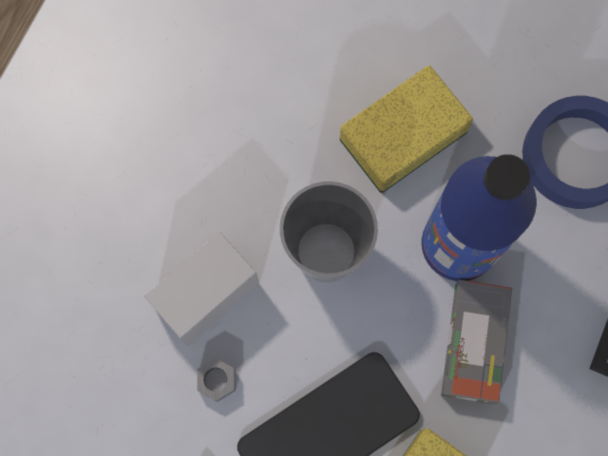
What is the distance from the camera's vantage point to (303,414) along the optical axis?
858mm

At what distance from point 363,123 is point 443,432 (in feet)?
0.927

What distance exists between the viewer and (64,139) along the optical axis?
92.5cm

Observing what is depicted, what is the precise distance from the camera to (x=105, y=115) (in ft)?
3.052

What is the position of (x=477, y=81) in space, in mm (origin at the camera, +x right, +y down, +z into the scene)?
(164, -139, 938)

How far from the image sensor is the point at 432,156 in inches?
36.04

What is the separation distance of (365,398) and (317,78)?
0.994 ft

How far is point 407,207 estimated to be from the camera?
35.82 inches

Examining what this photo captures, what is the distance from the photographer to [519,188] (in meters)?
0.684

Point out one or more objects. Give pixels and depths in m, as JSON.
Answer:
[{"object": "nut", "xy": [206, 370], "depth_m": 0.858}, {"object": "sponge", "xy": [405, 128], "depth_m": 0.890}]

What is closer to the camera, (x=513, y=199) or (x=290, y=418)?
(x=513, y=199)

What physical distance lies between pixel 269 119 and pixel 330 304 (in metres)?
0.184

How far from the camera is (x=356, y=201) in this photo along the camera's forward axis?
829mm

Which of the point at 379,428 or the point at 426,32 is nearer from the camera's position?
the point at 379,428

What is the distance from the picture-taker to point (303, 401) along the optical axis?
2.825ft

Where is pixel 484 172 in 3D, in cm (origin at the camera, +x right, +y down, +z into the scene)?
(12.8, -3.9, 69.8)

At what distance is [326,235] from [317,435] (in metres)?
0.179

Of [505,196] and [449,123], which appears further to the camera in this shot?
[449,123]
